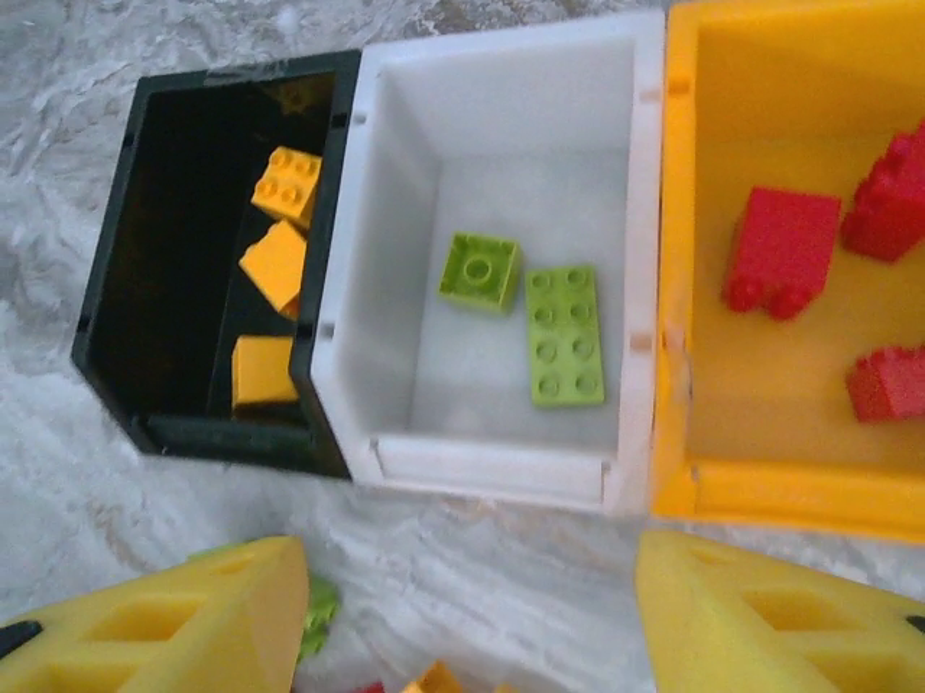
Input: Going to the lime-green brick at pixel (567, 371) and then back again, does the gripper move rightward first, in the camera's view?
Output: yes
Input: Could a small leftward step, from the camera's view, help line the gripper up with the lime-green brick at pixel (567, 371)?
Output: no
